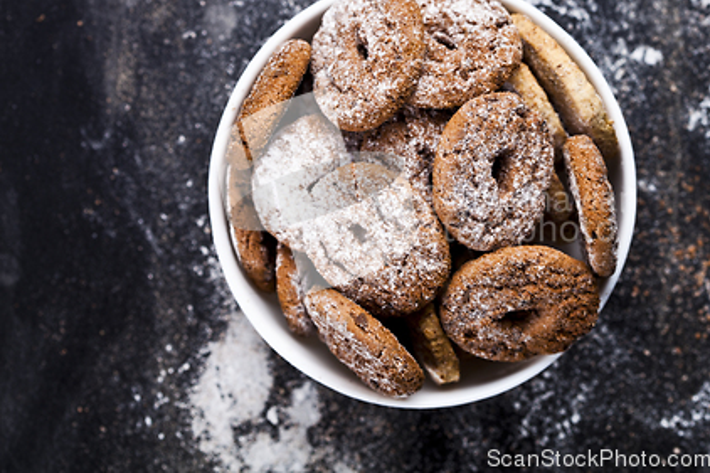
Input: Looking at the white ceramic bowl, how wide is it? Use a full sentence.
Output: The white ceramic bowl has a width of 0.179 metres.
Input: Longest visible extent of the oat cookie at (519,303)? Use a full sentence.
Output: The length of the oat cookie at (519,303) is about 0.063 metres.
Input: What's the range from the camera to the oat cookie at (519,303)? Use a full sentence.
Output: The depth of the oat cookie at (519,303) is 0.303 metres.
